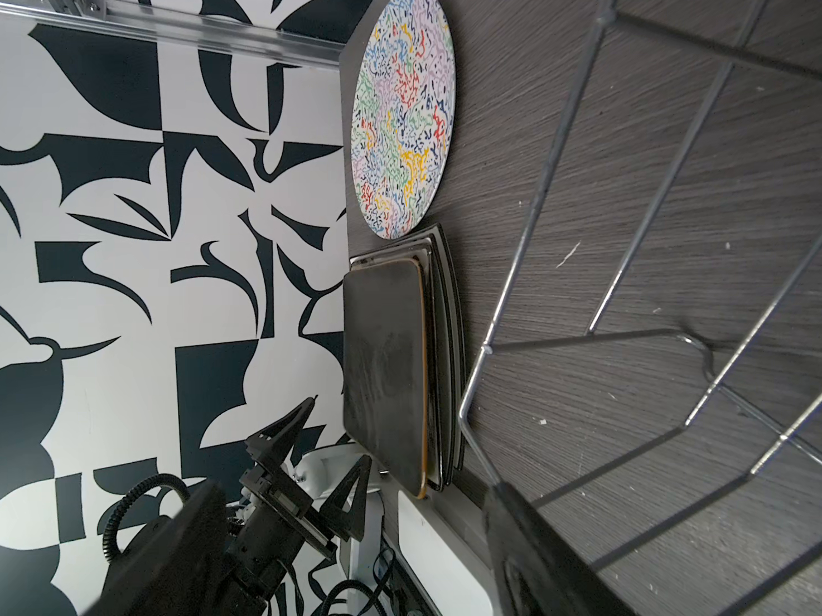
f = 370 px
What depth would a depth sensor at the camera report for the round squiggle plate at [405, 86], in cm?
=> Roughly 42.3 cm
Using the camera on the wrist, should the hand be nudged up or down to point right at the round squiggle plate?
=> Up
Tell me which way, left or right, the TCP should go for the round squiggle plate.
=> Right
